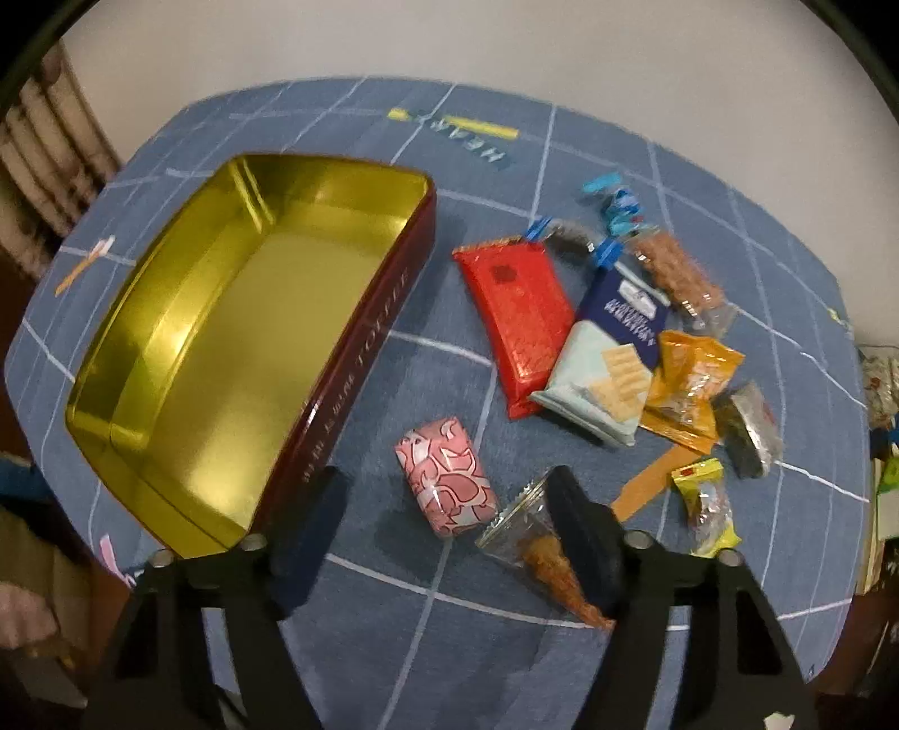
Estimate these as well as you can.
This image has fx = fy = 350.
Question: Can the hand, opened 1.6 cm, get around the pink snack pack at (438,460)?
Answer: Nope

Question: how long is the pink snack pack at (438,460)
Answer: Roughly 5.0 cm

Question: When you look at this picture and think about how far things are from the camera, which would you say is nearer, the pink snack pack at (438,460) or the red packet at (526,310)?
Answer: The pink snack pack

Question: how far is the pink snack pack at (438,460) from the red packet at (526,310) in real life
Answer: Roughly 9.6 cm

